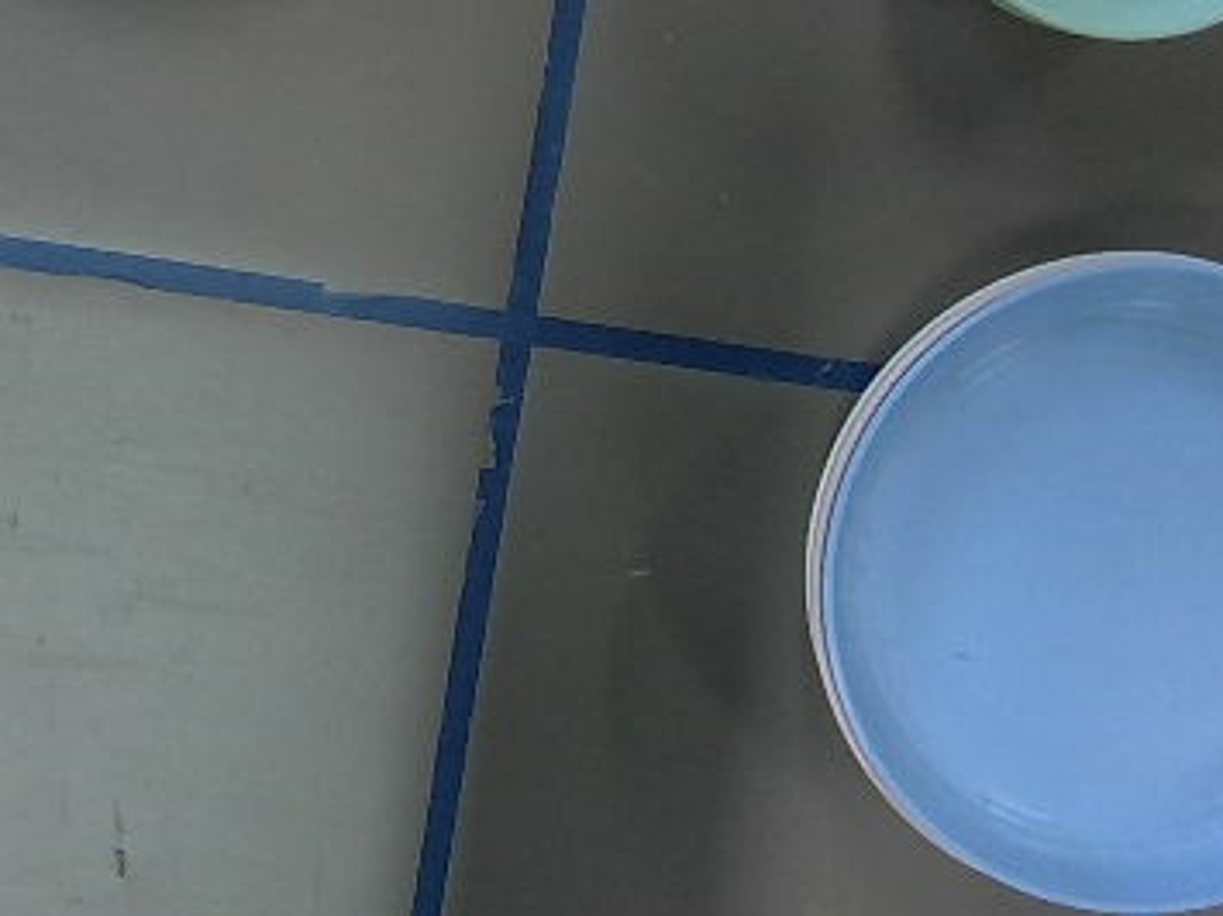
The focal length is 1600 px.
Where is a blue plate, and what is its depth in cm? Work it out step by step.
Pixel: (1145, 552)
Edges: (1138, 256), (1138, 910)
Size in the image = 910 - 256 = 654 px
Physical size ≈ 20.9 cm
Depth = focal length × physical size / size in the image = 1600 × 20.9 / 654 = 51.1 cm
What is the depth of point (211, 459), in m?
0.521
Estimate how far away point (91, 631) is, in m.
0.525
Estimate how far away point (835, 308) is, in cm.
52.3
